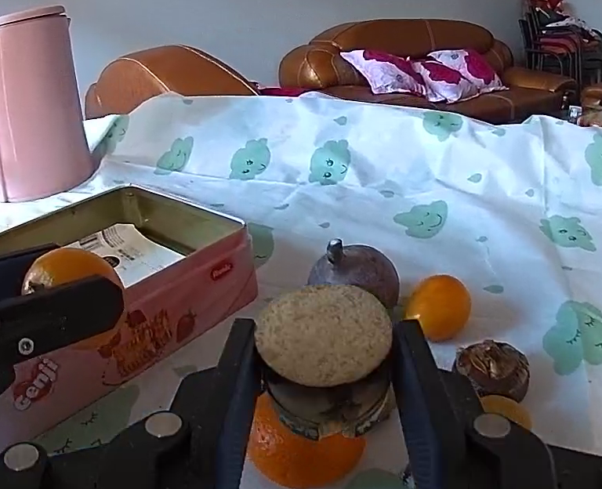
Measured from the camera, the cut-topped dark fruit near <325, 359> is 0.106 m away.
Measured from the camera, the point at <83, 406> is 0.218 m away.
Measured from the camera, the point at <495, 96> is 2.758 m away.
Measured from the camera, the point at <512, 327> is 0.256 m away.
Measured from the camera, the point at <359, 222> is 0.395 m away.
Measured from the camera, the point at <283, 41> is 2.785 m away.
